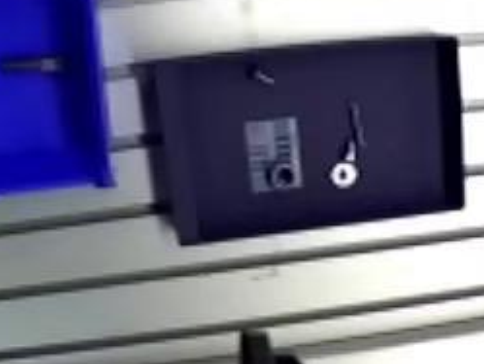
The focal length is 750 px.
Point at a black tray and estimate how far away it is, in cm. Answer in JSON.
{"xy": [226, 100], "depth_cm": 50.4}
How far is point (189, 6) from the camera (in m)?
0.49
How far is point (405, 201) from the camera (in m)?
0.53
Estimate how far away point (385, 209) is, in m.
0.54
